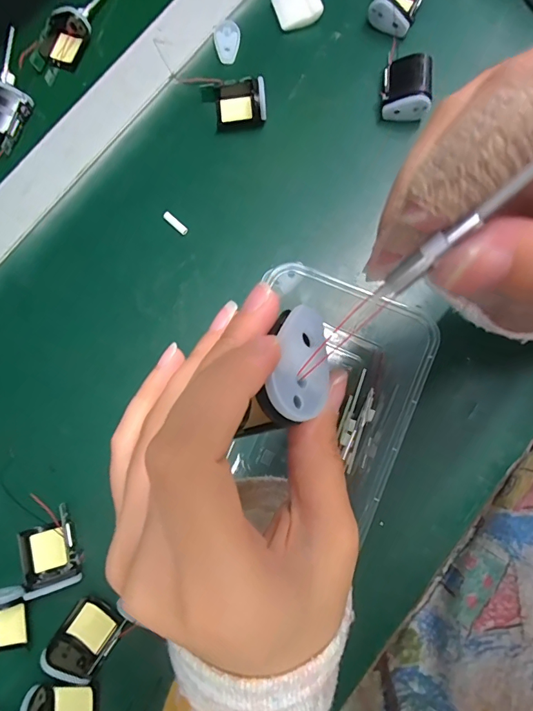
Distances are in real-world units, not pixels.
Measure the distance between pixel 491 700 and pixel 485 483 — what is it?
126 millimetres

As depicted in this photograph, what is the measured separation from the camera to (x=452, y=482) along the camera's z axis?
0.282 meters

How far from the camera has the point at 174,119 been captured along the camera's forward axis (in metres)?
0.341

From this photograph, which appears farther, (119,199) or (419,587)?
(119,199)

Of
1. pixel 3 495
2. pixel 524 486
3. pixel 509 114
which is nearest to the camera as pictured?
pixel 509 114

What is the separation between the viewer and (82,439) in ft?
1.016

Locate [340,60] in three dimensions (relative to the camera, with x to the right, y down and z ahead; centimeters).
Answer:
(6.2, -24.9, 34.7)

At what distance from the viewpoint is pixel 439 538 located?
11.01 inches

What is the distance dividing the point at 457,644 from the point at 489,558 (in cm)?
5.3

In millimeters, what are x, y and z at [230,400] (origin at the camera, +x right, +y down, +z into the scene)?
(-8, 10, 91)

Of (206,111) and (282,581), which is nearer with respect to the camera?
(282,581)

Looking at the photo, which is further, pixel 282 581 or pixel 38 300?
pixel 38 300

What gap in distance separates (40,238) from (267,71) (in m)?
0.232

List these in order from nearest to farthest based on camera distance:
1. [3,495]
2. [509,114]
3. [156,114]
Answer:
1. [509,114]
2. [3,495]
3. [156,114]

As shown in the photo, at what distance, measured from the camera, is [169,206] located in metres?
0.328

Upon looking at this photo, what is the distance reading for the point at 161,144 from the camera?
33.6cm

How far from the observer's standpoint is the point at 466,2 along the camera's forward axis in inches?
14.44

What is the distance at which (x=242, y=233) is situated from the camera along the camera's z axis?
0.325 meters

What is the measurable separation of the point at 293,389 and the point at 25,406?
0.923 feet

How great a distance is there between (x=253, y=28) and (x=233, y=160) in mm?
118

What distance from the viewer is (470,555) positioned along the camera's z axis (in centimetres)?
26.7

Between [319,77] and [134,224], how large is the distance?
0.198 metres

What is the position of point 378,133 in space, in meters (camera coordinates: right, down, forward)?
(0.091, -0.181, 0.333)
